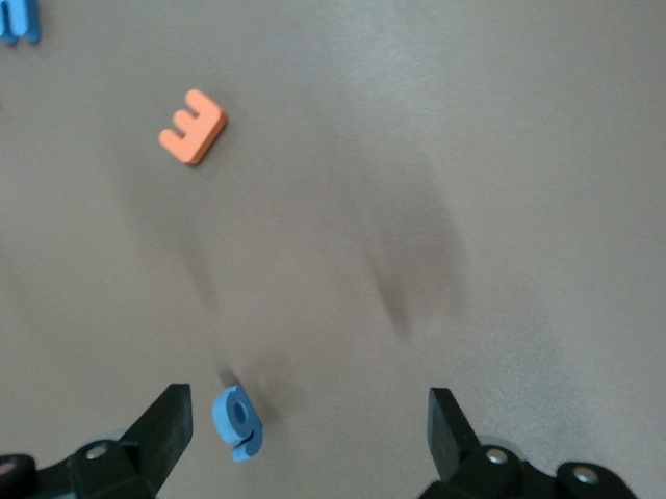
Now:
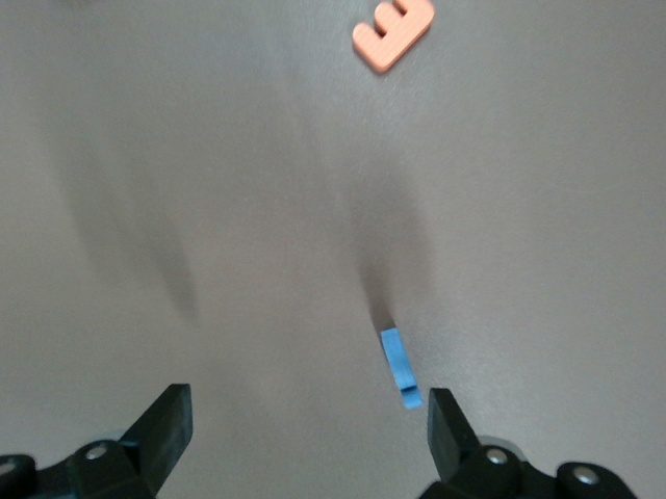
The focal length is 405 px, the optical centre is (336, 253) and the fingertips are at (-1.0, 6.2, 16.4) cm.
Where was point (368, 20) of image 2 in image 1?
[170, 126]
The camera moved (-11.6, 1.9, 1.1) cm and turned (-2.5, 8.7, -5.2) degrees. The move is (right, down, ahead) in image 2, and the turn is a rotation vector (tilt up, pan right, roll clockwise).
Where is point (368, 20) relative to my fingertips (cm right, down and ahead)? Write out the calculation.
Match in image 1: (170, 126)
Lens distortion: small
With the camera's turn undone = (170, 126) rotated by (2.5, -8.7, 5.2) degrees = (104, 77)
Parallax in x = 104 - 368 = -264 px
Pixels from centre = 104 - 336 = -232 px
Depth = (focal length · move right - pixels from centre · move ahead) / parallax = (405 · (-11.6) - (-232) · 1.1) / (-264) = (-4698 - (-255.2)) / (-264) = -4442.8 / (-264) = 16.8 cm
Right of the camera ≈ 1.4 cm
Down from the camera ≈ -9.8 cm
From the fingertips = (right, down, depth) - fingertips = (1.4, -9.8, 16.8) - (-1.0, 6.2, 16.4) = (2.4, -16.0, 0.4) cm
Between the fingers? no
